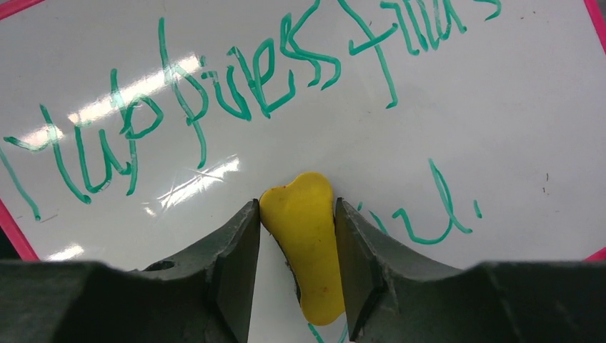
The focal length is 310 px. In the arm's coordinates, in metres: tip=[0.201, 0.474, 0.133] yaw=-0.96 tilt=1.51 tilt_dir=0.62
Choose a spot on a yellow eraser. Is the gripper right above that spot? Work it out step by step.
Yellow eraser: at (295, 204)
Going straight down, the gripper lands at: (298, 207)
Offset right in the picture ≈ -0.001 m
Offset up in the picture ≈ -0.001 m
Picture right, in the arm's axes = (cos(yaw), sin(yaw)) = (cos(-0.96), sin(-0.96)) = (0.574, -0.819)
Picture up, in the arm's axes = (-sin(yaw), cos(yaw)) = (0.819, 0.574)
Move = offset right * picture right + offset up * picture up = -0.001 * (0.574, -0.819) + (-0.001) * (0.819, 0.574) = (-0.001, 0.000) m
Target = tip + move = (0.201, 0.474) + (-0.001, 0.000) = (0.200, 0.474) m
Length of the move = sqrt((-0.001)^2 + 0.000^2) = 0.001 m
Lined up (within 0.02 m)? 0.001 < 0.02, so yes
